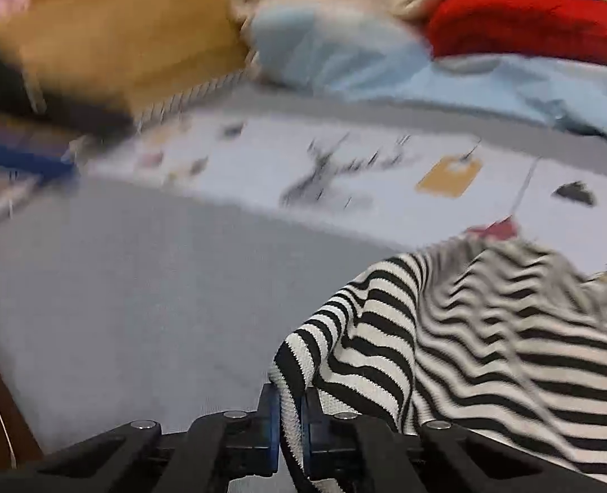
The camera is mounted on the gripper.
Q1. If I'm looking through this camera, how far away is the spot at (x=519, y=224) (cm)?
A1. 42.5 cm.

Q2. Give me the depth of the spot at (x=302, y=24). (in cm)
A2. 89.9 cm.

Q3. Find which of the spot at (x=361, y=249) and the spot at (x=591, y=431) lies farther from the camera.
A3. The spot at (x=361, y=249).

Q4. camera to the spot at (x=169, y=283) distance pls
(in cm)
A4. 42.9 cm.

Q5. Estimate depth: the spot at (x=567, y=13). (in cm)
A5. 60.6 cm.

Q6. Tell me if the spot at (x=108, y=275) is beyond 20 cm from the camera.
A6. Yes.

